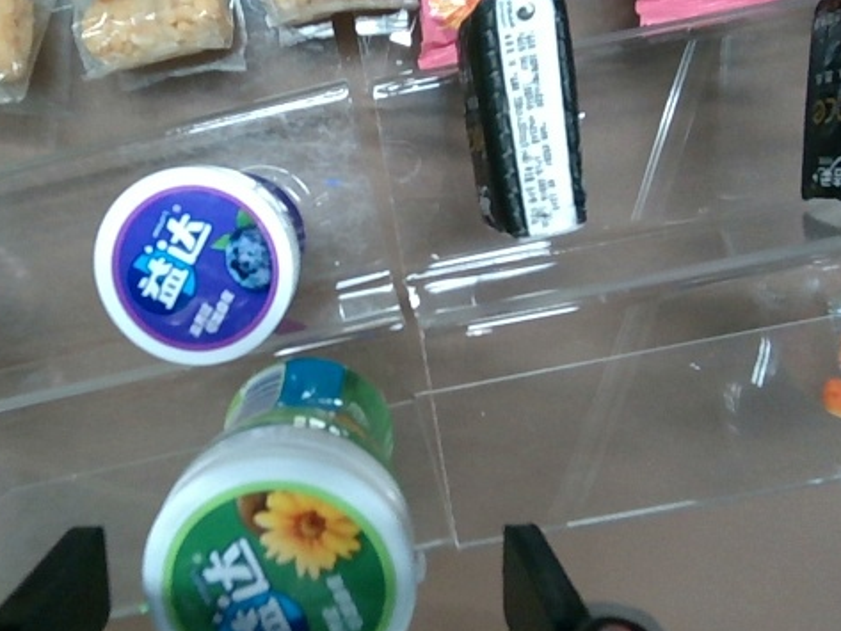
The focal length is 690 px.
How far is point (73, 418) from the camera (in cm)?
36.5
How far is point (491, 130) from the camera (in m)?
0.21
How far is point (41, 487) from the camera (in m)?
0.37
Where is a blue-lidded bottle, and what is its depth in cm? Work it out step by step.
Pixel: (200, 262)
Edge pixels: (95, 266), (299, 266)
Span in the image = 299 - 95 = 204 px
True span ≈ 5.6 cm
Distance from the camera = focal length × true span / span in the image = 690 × 5.6 / 204 = 18.9 cm
